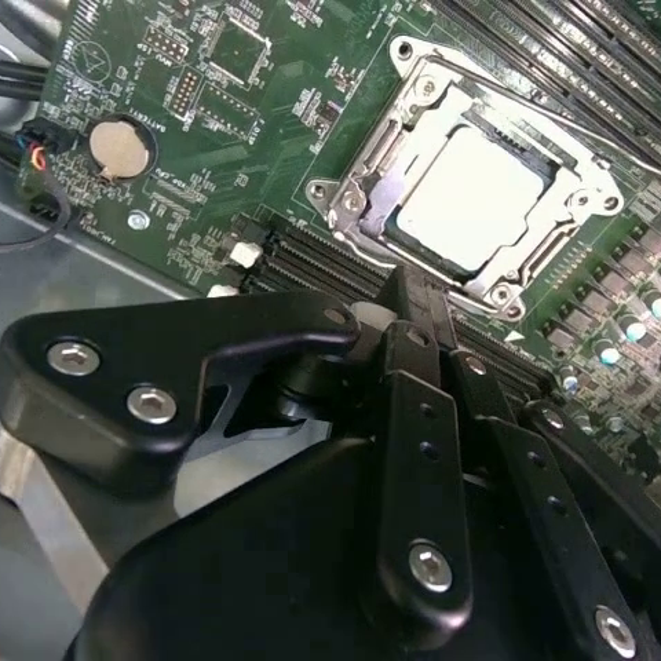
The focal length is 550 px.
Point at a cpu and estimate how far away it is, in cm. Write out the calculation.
Location: (477, 194)
Edge pixels: (435, 252), (509, 154)
Size in pixels = √((509 − 435)² + (252 − 154)²) = 123 px
Actual size ≈ 4.3 cm
Depth = focal length × actual size / size in pixels = 550 × 4.3 / 123 = 19.2 cm
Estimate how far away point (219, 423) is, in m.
0.095
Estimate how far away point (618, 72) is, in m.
0.180
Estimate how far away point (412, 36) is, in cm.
17.7
